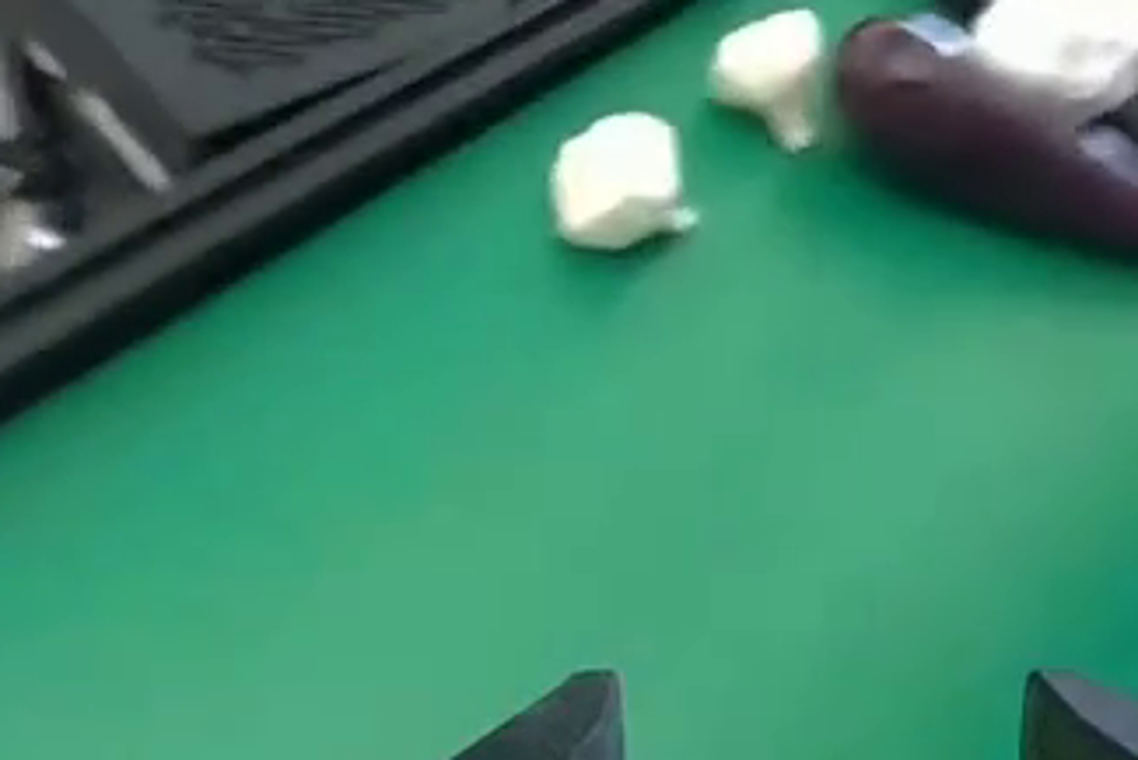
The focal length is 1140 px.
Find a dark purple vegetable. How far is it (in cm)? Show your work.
Pixel: (947, 127)
Edge pixels: (1004, 223), (1057, 121)
Size in the image = √((1057 − 1004)² + (223 − 121)²) = 115 px
Real size ≈ 3.5 cm
Distance = focal length × real size ÷ size in the image = 1140 × 3.5 ÷ 115 = 34.7 cm
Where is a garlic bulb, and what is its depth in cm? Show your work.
Pixel: (614, 183)
Edge pixels: (550, 198), (676, 168)
Size in the image = √((676 − 550)² + (198 − 168)²) = 130 px
Real size ≈ 3.6 cm
Distance = focal length × real size ÷ size in the image = 1140 × 3.6 ÷ 130 = 31.6 cm
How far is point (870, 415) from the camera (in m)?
0.32
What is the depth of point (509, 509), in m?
0.27
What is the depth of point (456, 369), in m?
0.28
